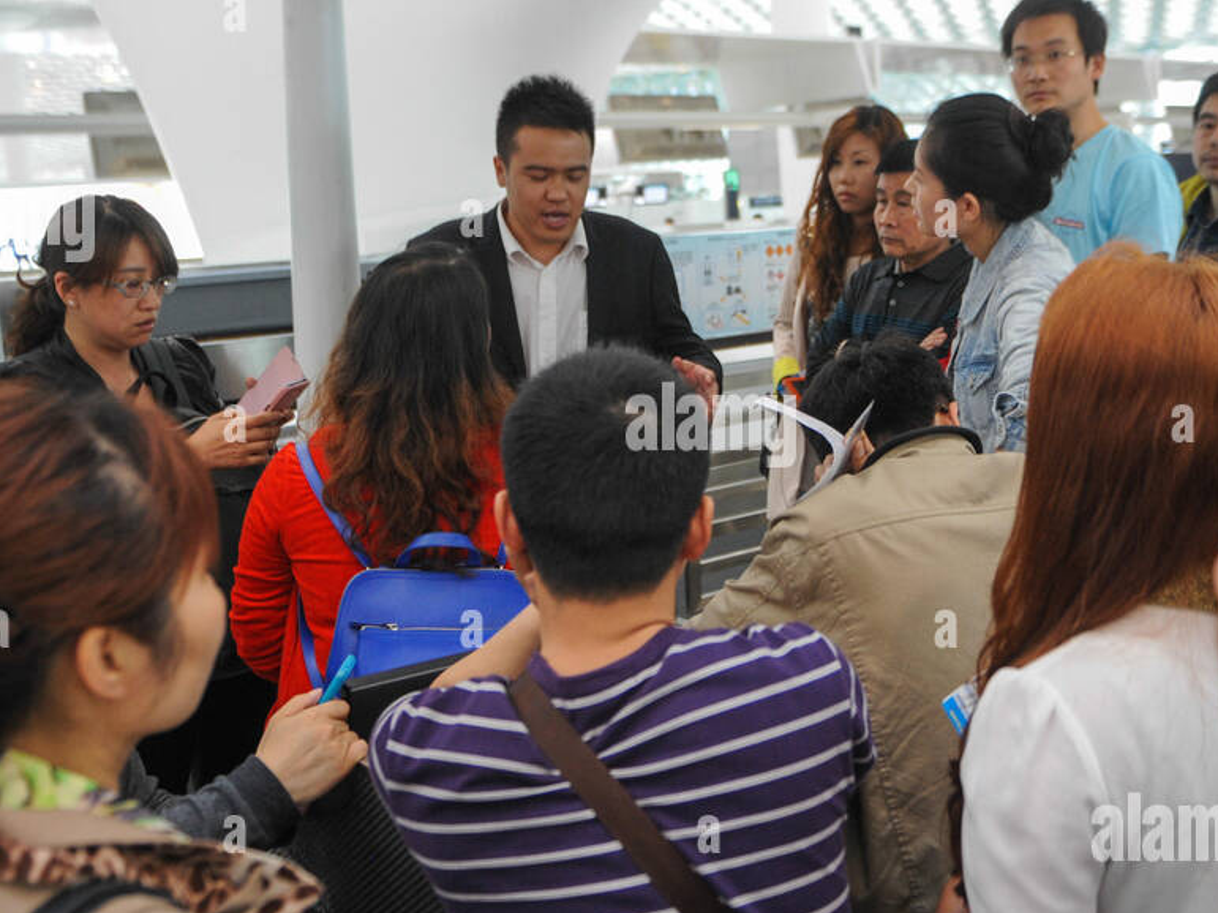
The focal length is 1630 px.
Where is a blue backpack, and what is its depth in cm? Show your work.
Location: (408, 601)
Edges: (299, 594), (525, 607)
Size in the image = sqrt((525 - 299)^2 + (607 - 594)^2) = 226 px
Real size: about 26.5 cm
Distance = focal length * real size / size in the image = 1630 * 26.5 / 226 = 191.1 cm
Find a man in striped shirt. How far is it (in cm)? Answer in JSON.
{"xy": [667, 744], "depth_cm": 133.0}
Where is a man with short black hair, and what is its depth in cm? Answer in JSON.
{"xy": [902, 649], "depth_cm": 163.4}
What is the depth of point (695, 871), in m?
1.326
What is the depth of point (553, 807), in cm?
131.8
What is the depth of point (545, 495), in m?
1.391
